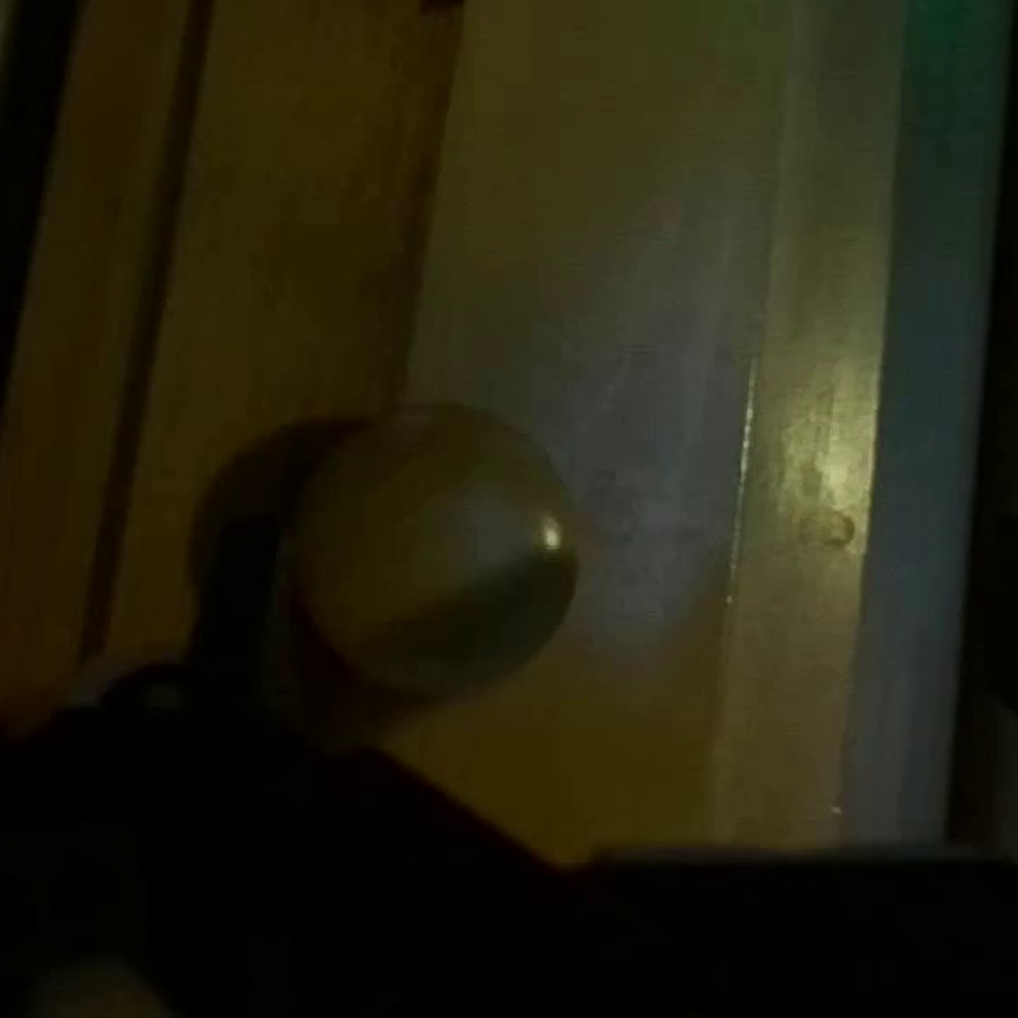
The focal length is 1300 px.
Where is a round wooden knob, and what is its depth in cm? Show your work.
Pixel: (432, 537)
Edge pixels: (334, 651), (537, 448)
Size in pixels = √((537 - 334)² + (651 - 448)²) = 287 px
Actual size ≈ 4.5 cm
Depth = focal length × actual size / size in pixels = 1300 × 4.5 / 287 = 20.4 cm
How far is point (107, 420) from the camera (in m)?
0.235
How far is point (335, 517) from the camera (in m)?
0.203
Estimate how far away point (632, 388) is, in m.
0.224
